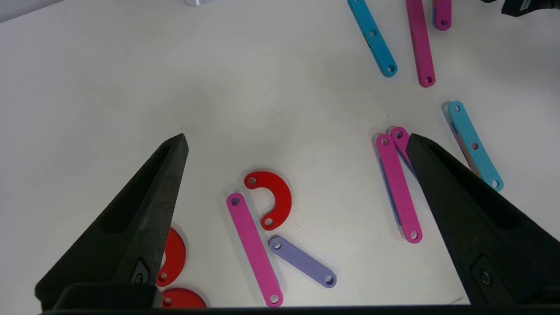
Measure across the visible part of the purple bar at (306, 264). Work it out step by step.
Real size ≈ 9.1 cm
Opposite edges: (269, 239), (335, 283)
Apparent size = √((335 − 269)² + (283 − 239)²) = 79 px
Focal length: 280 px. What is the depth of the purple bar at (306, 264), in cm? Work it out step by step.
Depth = focal length × real size ÷ apparent size = 280 × 9.1 ÷ 79 = 32.3 cm
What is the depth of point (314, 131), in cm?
34.0
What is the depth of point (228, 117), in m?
0.336
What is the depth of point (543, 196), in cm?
34.7
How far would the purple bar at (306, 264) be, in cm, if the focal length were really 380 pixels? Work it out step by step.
Depth = focal length × real size ÷ apparent size = 380 × 9.1 ÷ 79 = 43.8 cm
